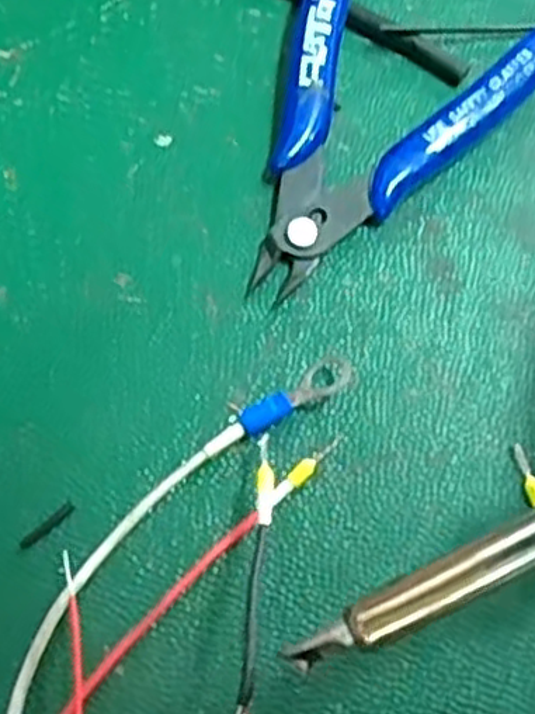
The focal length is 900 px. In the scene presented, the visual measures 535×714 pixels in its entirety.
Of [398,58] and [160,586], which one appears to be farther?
[398,58]

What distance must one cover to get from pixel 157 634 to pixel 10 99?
145 mm

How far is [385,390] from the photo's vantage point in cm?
21.1

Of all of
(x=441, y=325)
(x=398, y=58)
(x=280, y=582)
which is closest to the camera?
(x=280, y=582)

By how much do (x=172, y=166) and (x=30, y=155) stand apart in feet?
0.12

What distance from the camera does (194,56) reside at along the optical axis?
0.25 metres

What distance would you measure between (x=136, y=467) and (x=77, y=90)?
0.11m

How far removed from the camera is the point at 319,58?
231mm

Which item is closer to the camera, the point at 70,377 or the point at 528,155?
the point at 70,377

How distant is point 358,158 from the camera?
235mm

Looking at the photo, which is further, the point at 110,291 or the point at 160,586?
the point at 110,291

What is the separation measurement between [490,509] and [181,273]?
0.297 ft

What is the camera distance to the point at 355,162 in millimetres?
234

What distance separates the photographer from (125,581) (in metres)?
0.19

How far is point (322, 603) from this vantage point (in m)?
0.19

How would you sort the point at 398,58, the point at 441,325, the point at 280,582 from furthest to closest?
the point at 398,58 > the point at 441,325 > the point at 280,582

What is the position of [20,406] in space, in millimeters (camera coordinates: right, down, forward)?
(-56, 11, 206)

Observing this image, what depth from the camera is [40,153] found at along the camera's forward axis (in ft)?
0.77

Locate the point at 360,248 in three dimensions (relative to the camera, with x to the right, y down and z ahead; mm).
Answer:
(23, -27, 225)

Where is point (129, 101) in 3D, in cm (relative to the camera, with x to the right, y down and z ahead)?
(-3.8, -7.0, 24.2)

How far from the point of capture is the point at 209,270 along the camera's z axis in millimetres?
221

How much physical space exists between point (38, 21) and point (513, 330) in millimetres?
158
